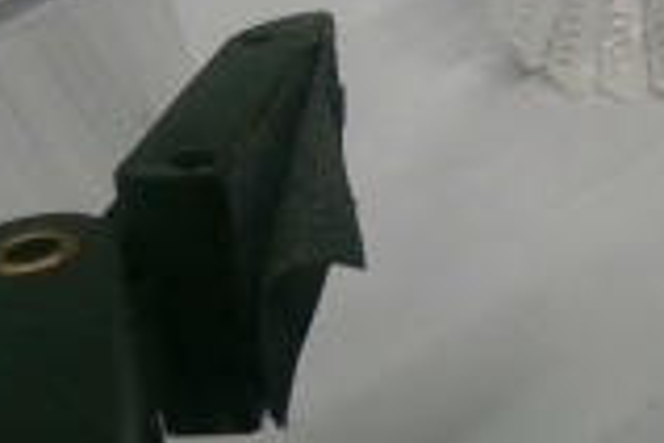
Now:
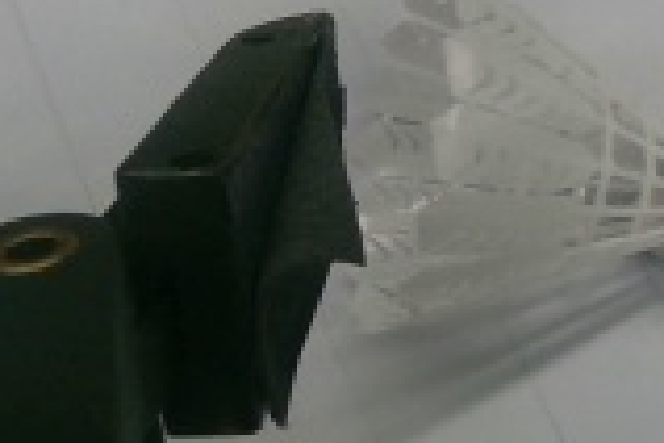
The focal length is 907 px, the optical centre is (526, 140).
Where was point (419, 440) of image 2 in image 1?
out of view
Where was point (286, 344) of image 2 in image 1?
on the gripper
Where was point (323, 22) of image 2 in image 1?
on the gripper
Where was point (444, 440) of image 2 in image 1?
out of view
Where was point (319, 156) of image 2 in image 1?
on the gripper
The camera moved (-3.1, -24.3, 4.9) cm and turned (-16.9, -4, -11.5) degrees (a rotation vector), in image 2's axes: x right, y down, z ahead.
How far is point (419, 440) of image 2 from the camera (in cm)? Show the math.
Match in image 1: out of view, so can't triangulate
Depth ≈ 16.7 cm
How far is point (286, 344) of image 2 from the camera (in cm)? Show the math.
Match in image 1: it moves with the camera, so can't triangulate
Depth ≈ 8.8 cm
